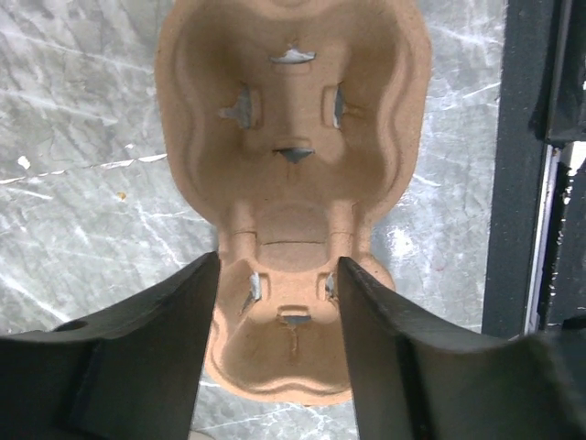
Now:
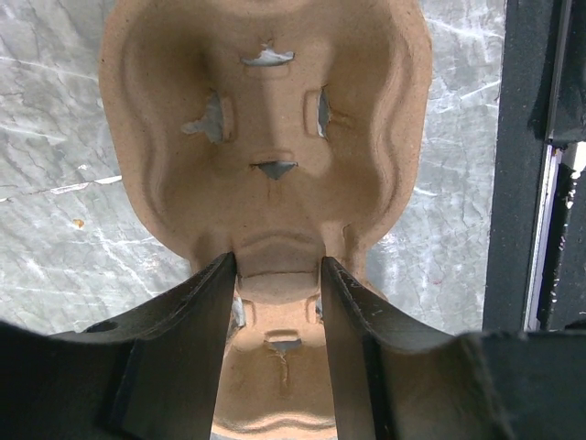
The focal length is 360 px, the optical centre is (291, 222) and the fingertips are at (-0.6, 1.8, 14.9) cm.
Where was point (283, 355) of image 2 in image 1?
[293, 328]
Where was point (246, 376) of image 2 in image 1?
[259, 344]
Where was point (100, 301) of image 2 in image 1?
[134, 268]
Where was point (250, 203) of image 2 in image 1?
[271, 181]
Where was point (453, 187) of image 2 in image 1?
[456, 179]
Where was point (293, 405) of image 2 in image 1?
[300, 371]
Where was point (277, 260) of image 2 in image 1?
[293, 230]
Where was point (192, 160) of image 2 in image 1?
[224, 141]
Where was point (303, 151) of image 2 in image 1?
[320, 140]
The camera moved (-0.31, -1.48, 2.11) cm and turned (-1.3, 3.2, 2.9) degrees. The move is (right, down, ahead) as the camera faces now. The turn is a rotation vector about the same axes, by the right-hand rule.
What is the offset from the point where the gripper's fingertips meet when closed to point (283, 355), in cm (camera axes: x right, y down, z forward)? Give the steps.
Same point in image 1: (293, 328)
Lens distortion: small
With the camera's turn undone = (293, 328) rotated by (1.3, -3.2, -2.9) degrees = (278, 320)
Parallax in y = 320 - 355 = -35 px
Pixels from centre = 320 - 222 = 98 px
Depth = (focal length * move down - pixels from centre * move ahead) / parallax = (360 * (-1.48) - 98 * 2.11) / (-35) = (-532.8 - 206.78) / (-35) = -739.58 / (-35) = 21.1 cm
Right of the camera = (x - centre x) * depth / focal length = (283 - 291) * 21.1 / 360 = -0.5 cm
Down from the camera = (y - centre y) * depth / focal length = (355 - 222) * 21.1 / 360 = 7.8 cm
From the fingertips = (right, down, depth) - fingertips = (-0.5, 7.8, 21.1) - (-0.6, 1.8, 14.9) = (0.1, 6.0, 6.2) cm
Between the fingers? no
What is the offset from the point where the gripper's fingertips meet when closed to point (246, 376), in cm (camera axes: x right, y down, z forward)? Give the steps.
Same point in image 1: (259, 344)
Lens distortion: small
With the camera's turn undone = (259, 344) rotated by (1.3, -3.2, -2.9) degrees = (245, 338)
Parallax in y = 338 - 376 = -38 px
Pixels from centre = 338 - 222 = 116 px
Depth = (focal length * move down - pixels from centre * move ahead) / parallax = (360 * (-1.48) - 116 * 2.11) / (-38) = (-532.8 - 244.76) / (-38) = -777.56 / (-38) = 20.5 cm
Right of the camera = (x - centre x) * depth / focal length = (246 - 291) * 20.5 / 360 = -2.6 cm
Down from the camera = (y - centre y) * depth / focal length = (376 - 222) * 20.5 / 360 = 8.8 cm
From the fingertips = (right, down, depth) - fingertips = (-2.6, 8.8, 20.5) - (-0.6, 1.8, 14.9) = (-2.0, 7.0, 5.6) cm
Between the fingers? no
